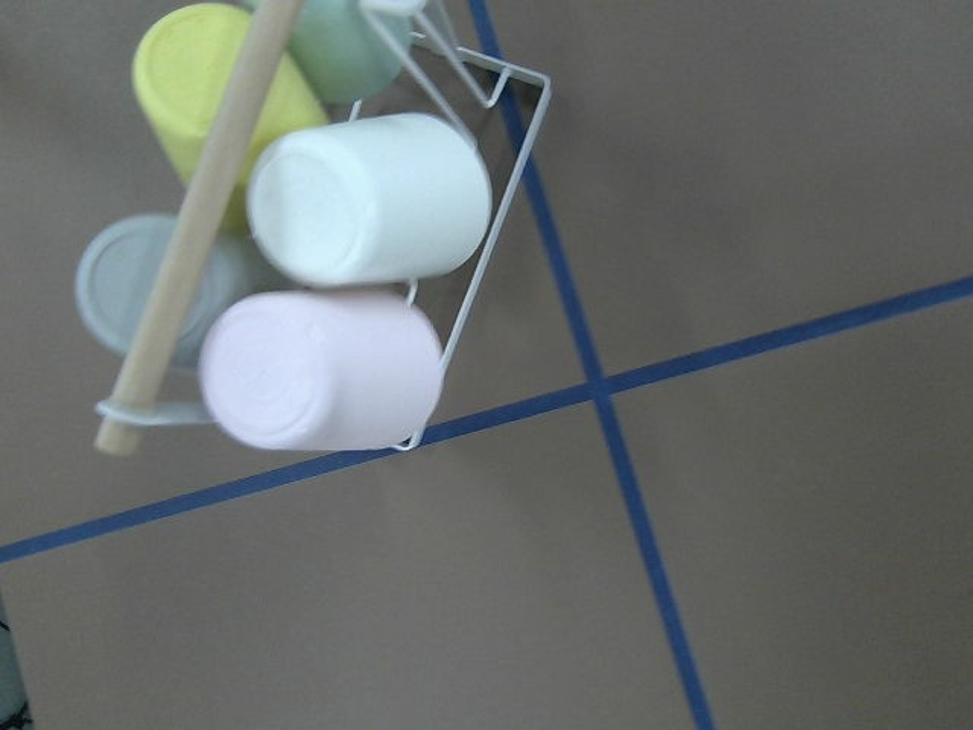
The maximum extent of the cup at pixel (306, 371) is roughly 8.2 cm.
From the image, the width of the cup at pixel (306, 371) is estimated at 5.2 cm.
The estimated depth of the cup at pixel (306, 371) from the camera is 22.6 cm.
